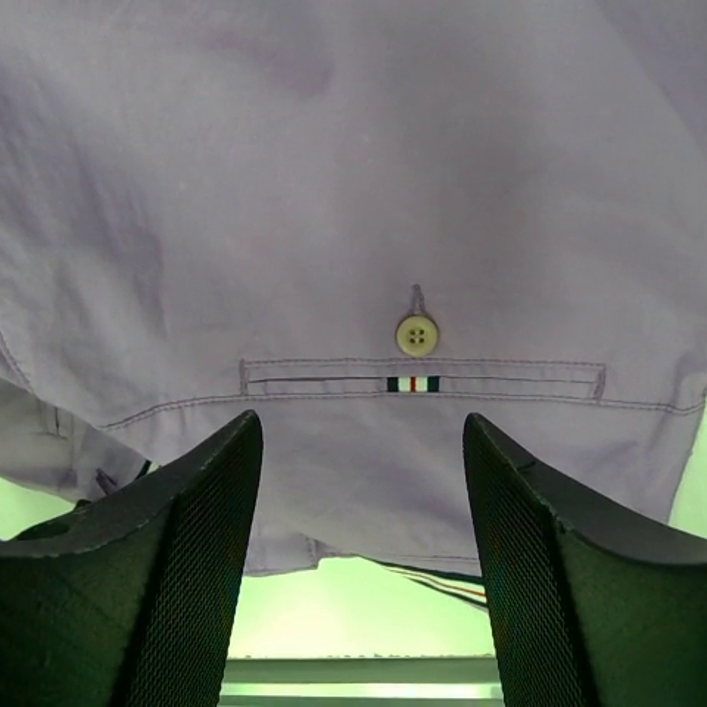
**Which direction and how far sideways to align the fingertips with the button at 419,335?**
Right by 2.0 cm.

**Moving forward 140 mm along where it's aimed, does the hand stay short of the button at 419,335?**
No.

